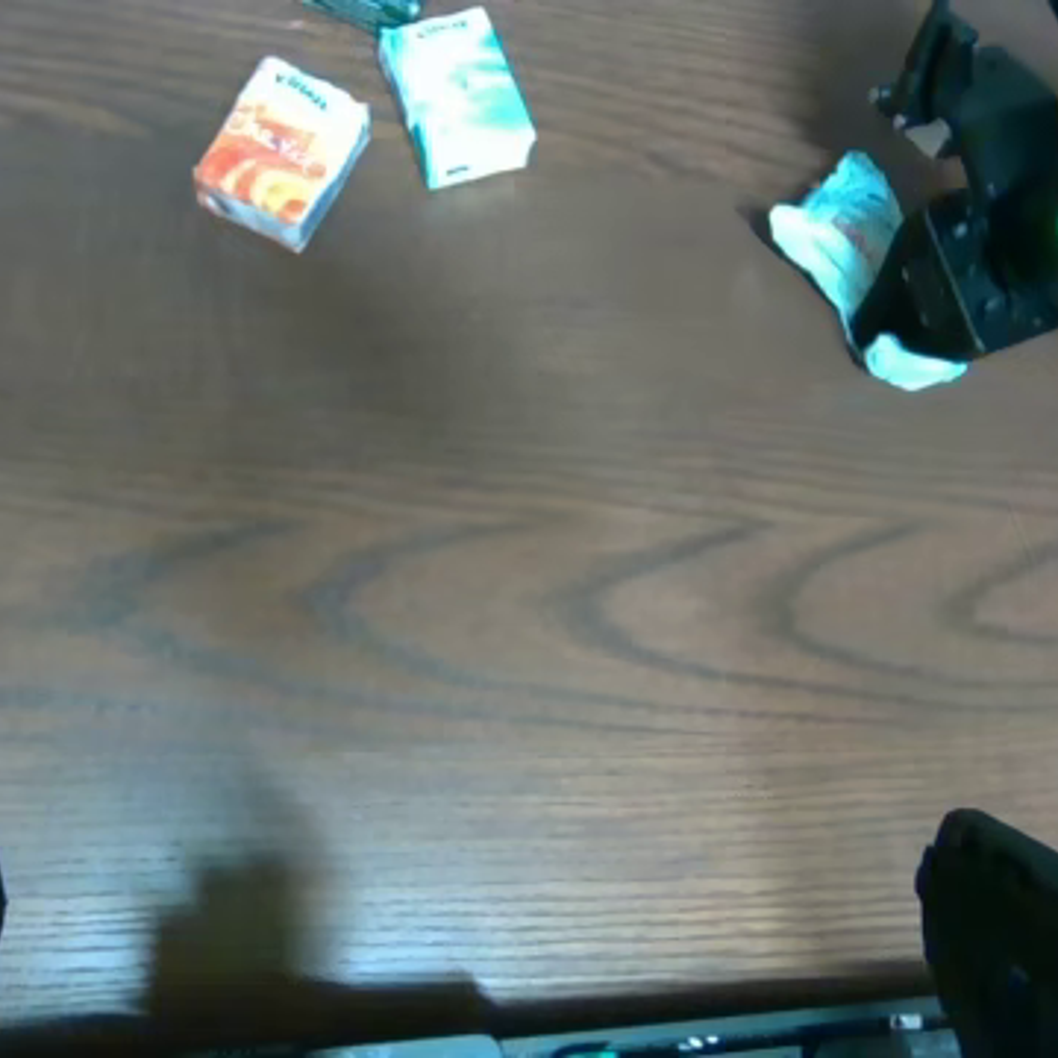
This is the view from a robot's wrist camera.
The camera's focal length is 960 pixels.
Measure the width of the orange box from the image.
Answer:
roughly 0.055 m
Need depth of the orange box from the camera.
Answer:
roughly 0.421 m
